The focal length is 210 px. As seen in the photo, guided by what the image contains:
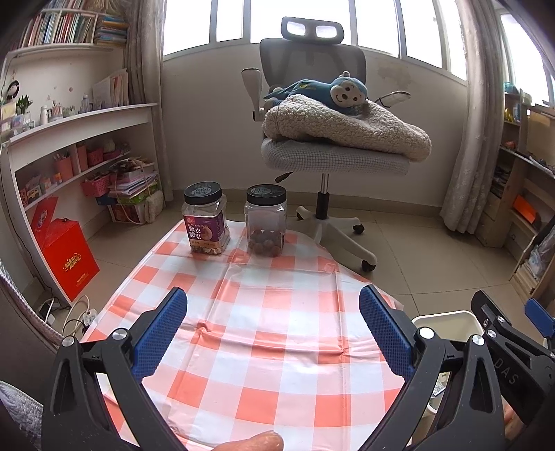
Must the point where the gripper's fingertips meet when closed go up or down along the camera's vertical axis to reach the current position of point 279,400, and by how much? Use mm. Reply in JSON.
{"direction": "down", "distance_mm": 217}

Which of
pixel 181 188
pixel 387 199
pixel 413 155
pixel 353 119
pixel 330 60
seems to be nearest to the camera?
pixel 353 119

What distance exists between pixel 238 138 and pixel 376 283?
1118mm

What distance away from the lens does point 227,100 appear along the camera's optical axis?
3.666 feet

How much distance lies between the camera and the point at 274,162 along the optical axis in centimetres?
55.0

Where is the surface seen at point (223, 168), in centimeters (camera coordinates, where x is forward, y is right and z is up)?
(135.1, -32.9, 40.9)

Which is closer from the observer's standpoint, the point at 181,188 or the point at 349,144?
the point at 349,144

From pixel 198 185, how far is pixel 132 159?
95.4cm

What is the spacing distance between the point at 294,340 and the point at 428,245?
111.6 cm

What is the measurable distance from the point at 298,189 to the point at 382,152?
33.88 inches

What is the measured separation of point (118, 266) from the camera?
86.2 cm

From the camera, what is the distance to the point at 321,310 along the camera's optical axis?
394 mm

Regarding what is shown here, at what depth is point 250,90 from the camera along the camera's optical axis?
66.8 centimetres

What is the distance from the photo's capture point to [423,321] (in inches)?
13.37

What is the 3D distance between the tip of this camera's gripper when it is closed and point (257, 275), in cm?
35.8

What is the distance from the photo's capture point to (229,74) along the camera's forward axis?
1.030 metres

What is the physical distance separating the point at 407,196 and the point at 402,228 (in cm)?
29.3

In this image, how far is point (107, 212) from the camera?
4.017ft

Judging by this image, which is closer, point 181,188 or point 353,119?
point 353,119

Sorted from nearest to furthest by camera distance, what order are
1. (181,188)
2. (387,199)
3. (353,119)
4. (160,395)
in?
(160,395) → (353,119) → (387,199) → (181,188)

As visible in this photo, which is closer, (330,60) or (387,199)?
(330,60)

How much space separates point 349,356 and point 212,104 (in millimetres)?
1397

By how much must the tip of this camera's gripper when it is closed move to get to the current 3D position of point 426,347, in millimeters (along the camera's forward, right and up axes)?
(-74, 59, -10)

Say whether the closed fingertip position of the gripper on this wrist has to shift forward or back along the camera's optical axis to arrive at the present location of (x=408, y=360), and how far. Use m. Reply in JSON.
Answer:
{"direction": "back", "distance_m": 0.073}

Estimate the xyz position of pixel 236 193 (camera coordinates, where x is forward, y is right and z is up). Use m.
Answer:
(1.434, -0.249, 0.249)

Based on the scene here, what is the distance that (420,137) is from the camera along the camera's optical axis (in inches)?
20.45

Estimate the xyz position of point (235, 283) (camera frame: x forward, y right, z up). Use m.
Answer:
(0.454, -0.084, -0.118)
